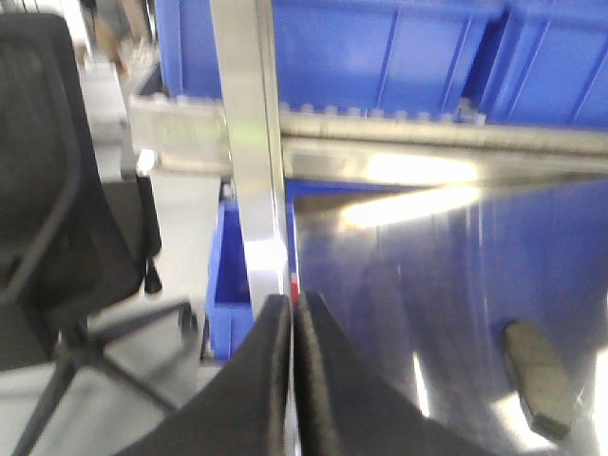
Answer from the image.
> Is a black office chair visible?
yes
